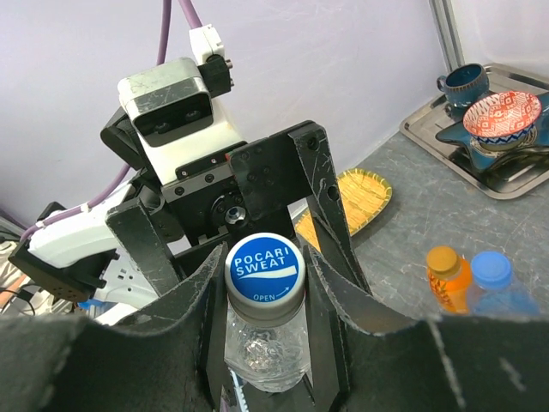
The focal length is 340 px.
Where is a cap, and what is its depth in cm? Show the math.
Position in the image: (263, 263)
Endpoints: (265, 233), (265, 326)
Span in the image = 326 - 233 = 93 px
Physical span ≈ 3.4 cm
Depth = focal length × physical span / span in the image = 340 × 3.4 / 93 = 12.4 cm
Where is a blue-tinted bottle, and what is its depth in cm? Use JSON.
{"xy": [496, 293], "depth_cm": 31.3}
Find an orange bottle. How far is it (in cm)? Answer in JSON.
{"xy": [449, 270], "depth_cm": 43.2}
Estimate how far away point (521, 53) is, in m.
0.691
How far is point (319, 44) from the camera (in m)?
0.724
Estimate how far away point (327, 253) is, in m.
0.222
